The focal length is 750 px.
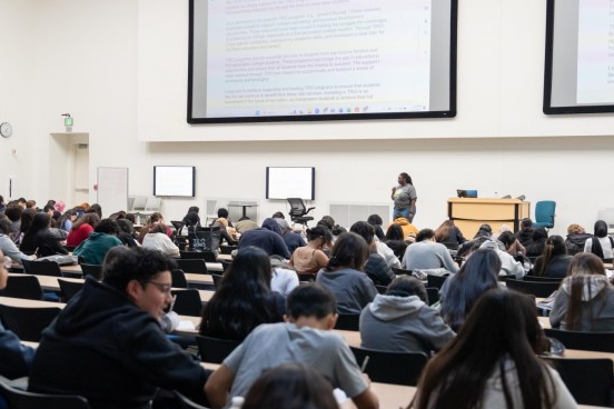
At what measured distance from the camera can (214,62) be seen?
51.0ft

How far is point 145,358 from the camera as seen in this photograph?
2.50 m

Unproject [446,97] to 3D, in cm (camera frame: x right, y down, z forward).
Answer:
(246, -189, 1312)

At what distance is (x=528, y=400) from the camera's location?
210 centimetres

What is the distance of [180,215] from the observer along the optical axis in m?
16.6

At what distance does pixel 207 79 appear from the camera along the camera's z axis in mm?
15647

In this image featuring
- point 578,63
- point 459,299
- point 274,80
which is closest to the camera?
point 459,299

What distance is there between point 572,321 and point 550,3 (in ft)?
31.1

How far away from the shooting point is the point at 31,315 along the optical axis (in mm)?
4077

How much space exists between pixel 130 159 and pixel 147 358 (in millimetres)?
15097

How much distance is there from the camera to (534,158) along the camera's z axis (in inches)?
513

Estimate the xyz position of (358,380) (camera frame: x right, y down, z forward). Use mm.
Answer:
(173, 590, 2507)

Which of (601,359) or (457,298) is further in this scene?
(457,298)

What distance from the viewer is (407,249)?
7217 mm

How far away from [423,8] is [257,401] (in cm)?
1280

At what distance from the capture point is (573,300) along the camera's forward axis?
4.04m

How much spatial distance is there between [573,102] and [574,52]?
817 millimetres

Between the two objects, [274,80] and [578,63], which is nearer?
[578,63]

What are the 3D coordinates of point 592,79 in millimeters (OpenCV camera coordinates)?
(4627, -2029, 12065)

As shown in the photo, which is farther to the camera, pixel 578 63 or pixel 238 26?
pixel 238 26

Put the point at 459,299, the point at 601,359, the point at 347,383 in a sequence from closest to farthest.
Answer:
the point at 347,383 → the point at 601,359 → the point at 459,299

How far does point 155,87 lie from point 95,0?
9.74ft

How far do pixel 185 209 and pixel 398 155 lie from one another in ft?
16.8
